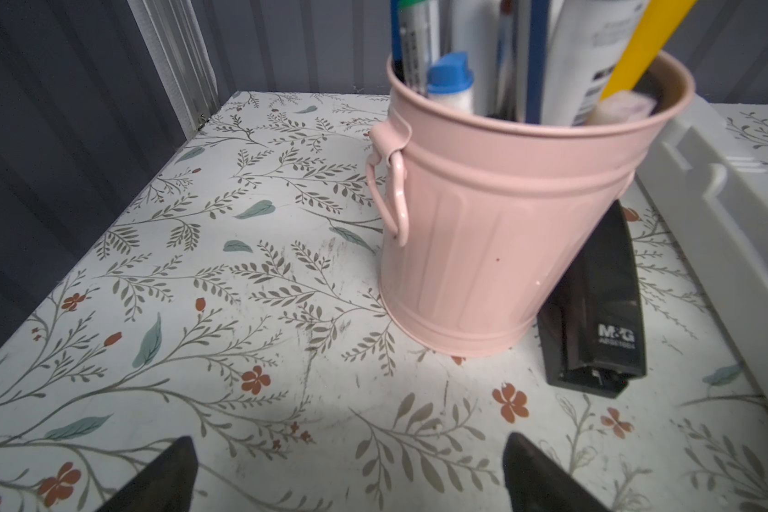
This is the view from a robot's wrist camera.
Tell me the sideways distance I'd have to cover to line up with the pink pen bucket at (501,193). Right by 47 millimetres
What distance along the pointing axis separates the jaws from the pink pen bucket? 32 millimetres
Is the pink pen bucket higher or lower than the gripper's aim point in the wrist camera, and by what distance? Up by 66 millimetres
